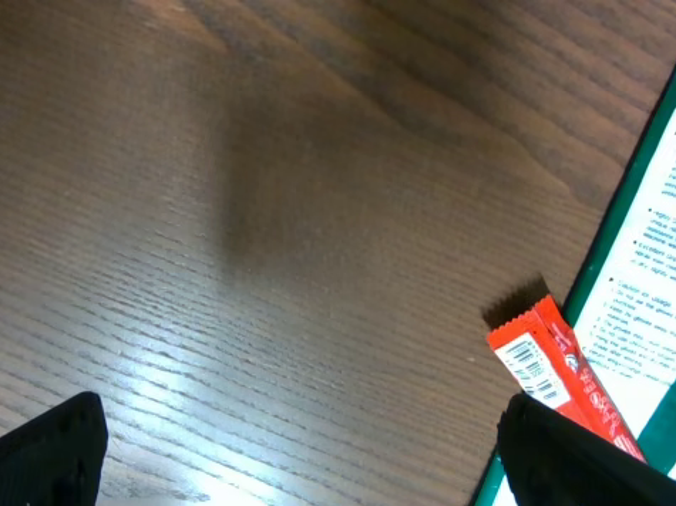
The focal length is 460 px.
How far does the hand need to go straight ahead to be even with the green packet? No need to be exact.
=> 4 inches
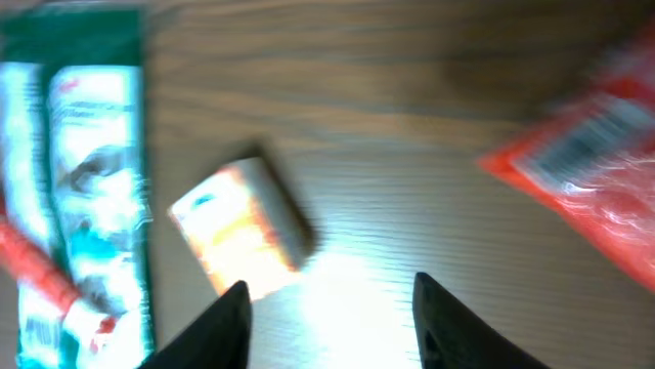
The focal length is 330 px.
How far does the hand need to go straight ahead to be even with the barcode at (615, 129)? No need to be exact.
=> 2 inches
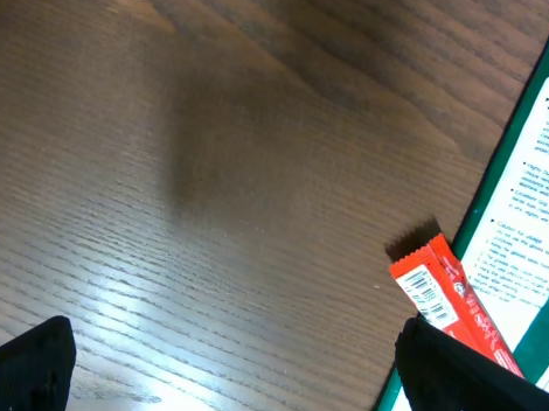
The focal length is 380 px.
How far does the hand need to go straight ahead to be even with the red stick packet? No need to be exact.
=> 3 inches
